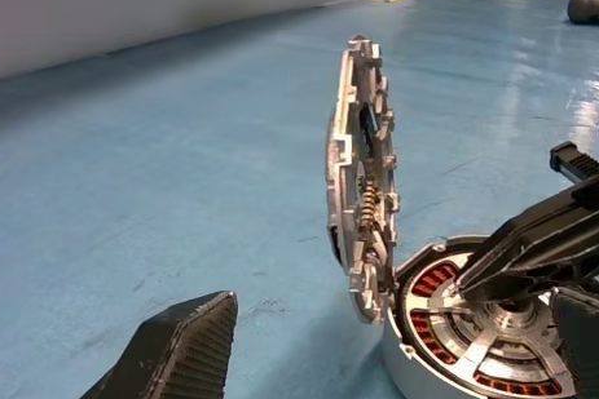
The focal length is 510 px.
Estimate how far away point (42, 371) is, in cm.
20.0
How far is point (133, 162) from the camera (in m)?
0.34
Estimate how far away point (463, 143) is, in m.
0.38
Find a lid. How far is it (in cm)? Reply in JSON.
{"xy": [347, 190], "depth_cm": 12.2}
